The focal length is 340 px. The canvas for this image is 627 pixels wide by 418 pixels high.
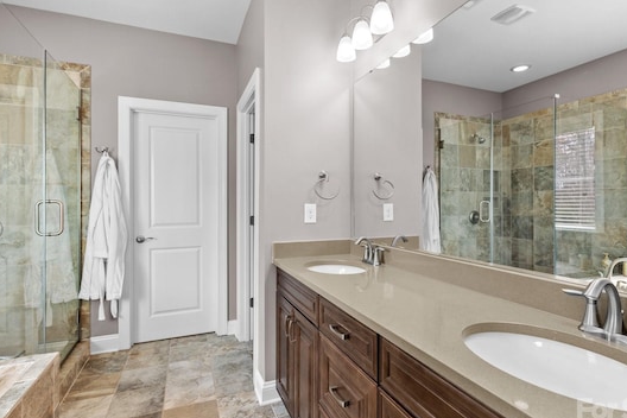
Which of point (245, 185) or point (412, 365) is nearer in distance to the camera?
point (412, 365)

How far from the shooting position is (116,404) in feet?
6.63

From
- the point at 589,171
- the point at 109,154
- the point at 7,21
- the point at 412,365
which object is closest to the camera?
the point at 412,365

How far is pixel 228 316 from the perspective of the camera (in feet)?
10.2

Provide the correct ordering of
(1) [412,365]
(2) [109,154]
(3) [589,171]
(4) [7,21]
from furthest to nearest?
(2) [109,154]
(4) [7,21]
(3) [589,171]
(1) [412,365]

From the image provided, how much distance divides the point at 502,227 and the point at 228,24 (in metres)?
2.65

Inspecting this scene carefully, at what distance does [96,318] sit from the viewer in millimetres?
2747

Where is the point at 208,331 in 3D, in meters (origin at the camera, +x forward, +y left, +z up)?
(3.13, 0.96, -1.13)

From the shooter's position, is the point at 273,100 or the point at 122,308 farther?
the point at 122,308

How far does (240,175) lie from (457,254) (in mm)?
2021

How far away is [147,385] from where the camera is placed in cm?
224

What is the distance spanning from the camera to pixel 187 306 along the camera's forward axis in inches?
121

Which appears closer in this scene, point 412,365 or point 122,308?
point 412,365

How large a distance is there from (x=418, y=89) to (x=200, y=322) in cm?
265

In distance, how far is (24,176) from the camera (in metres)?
2.05

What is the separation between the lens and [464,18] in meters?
1.46

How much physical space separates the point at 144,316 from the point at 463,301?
2.70 meters

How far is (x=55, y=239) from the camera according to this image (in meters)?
2.40

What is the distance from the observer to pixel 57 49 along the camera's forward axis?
2.69m

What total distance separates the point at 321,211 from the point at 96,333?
6.93ft

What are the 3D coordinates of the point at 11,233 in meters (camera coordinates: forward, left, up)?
(1.92, 1.68, -0.14)

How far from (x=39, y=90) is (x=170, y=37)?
1172 millimetres

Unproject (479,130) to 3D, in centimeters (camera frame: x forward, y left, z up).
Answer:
(140, -68, 32)
